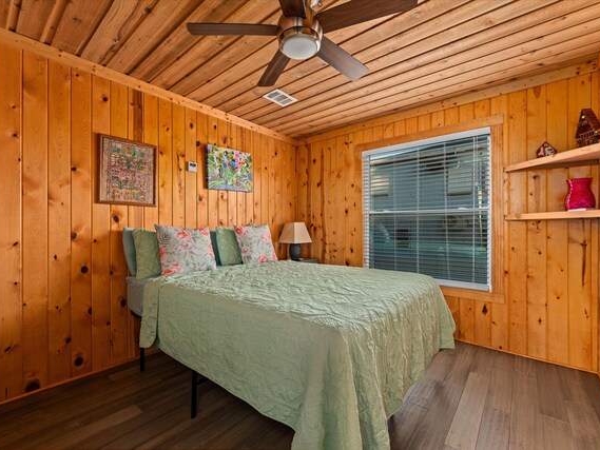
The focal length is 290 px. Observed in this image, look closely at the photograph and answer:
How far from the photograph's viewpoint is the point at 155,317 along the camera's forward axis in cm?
196

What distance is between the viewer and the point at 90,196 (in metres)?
2.27

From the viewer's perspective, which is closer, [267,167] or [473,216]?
[473,216]

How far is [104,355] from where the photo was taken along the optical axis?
92.2 inches

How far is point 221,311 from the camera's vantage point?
1.53m

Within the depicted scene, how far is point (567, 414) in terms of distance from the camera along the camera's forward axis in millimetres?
1815

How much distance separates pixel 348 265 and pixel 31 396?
311cm

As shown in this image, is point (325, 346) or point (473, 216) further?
point (473, 216)

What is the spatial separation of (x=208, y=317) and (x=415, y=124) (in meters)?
2.88

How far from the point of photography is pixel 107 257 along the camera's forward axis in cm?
236

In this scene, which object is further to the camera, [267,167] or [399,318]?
[267,167]

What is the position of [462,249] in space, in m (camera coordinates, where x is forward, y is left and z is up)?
(2.99, -1.63, -0.24)

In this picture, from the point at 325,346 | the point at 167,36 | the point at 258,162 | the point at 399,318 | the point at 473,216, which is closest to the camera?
the point at 325,346

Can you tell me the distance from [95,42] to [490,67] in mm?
2996

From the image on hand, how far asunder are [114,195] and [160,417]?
1.70 metres

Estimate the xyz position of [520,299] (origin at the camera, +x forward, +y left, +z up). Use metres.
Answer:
(2.65, -1.95, -0.66)

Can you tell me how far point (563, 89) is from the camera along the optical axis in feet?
7.99

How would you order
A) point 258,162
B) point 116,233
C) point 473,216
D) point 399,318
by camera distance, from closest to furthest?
1. point 399,318
2. point 116,233
3. point 473,216
4. point 258,162

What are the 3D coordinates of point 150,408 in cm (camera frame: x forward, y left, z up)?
(184, 95, -117)

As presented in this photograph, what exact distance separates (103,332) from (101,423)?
0.84 m

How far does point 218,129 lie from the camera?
3224 mm

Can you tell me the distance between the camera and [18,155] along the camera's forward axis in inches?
75.7

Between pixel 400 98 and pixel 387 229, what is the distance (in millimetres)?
1423
